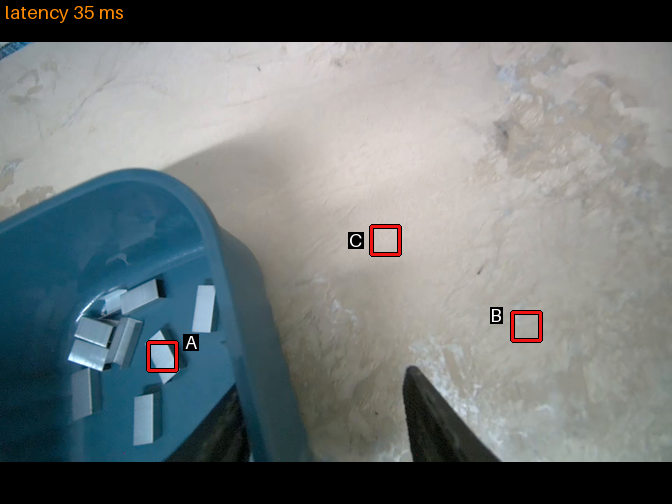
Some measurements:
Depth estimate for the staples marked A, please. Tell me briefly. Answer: Approximately 0.137 metres.
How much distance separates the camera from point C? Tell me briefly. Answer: Roughly 0.143 metres from the viewpoint.
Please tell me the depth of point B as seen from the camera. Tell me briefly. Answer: Somewhere near 0.123 metres.
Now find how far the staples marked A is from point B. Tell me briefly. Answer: 0.202 metres or so.
